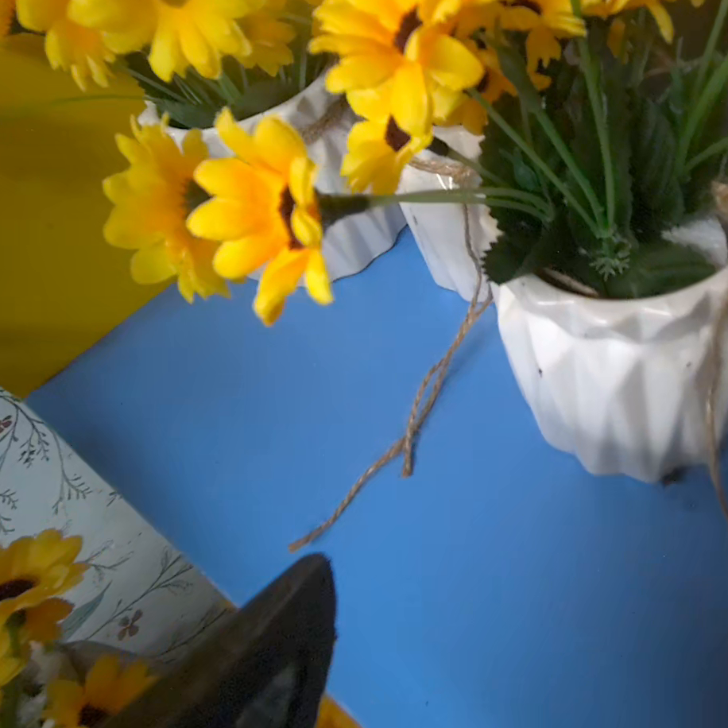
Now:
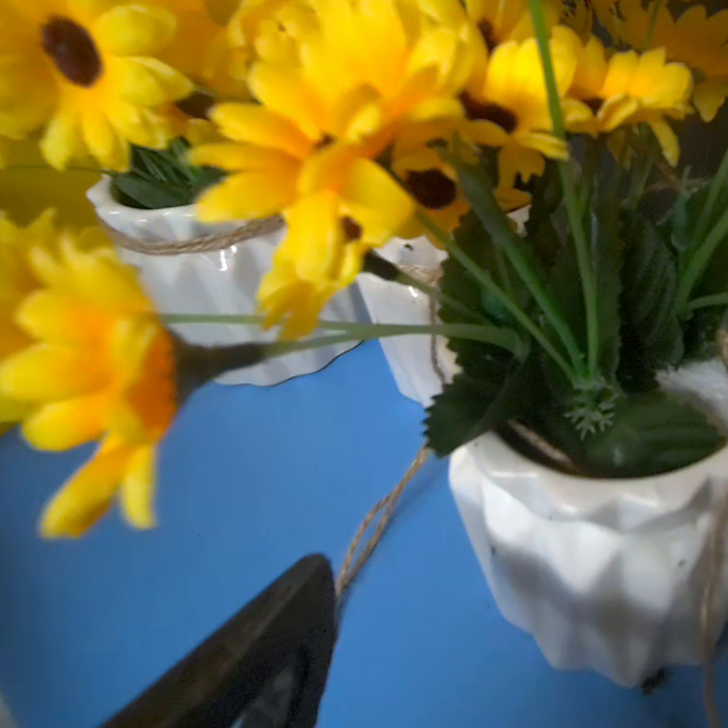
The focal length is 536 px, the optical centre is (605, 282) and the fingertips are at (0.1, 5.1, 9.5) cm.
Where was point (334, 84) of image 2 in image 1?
out of view
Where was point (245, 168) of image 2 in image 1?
[353, 52]
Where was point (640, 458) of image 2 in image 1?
[653, 289]
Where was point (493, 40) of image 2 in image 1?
out of view
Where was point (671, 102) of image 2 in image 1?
out of view
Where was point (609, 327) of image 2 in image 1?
[622, 186]
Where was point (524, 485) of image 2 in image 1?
[563, 310]
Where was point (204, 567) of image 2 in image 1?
[296, 427]
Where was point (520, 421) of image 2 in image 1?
[554, 268]
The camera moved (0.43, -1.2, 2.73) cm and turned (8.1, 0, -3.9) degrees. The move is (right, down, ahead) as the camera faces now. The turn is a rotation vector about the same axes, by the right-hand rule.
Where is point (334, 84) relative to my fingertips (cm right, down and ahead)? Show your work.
Match in image 1: out of view, so can't triangulate
Depth ≈ 8.4 cm
Right of the camera ≈ -4.3 cm
Down from the camera ≈ -2.9 cm
Offset = (right, down, depth) - fingertips = (-4.3, -2.9, 8.4) - (0.1, 5.1, 9.5) = (-4.4, -8.0, -1.1) cm
Would closing now pinch that exact spot? no
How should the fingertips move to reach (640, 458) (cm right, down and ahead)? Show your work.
Match in image 1: (653, 289)
Lens distortion: small, but non-square pixels can throw off triangulation
Depth ≈ 11.2 cm
Right of the camera ≈ 0.7 cm
Down from the camera ≈ 3.4 cm
Offset = (right, down, depth) - fingertips = (0.7, 3.4, 11.2) - (0.1, 5.1, 9.5) = (0.6, -1.7, 1.7) cm
Would closing now pinch that exact spot? no
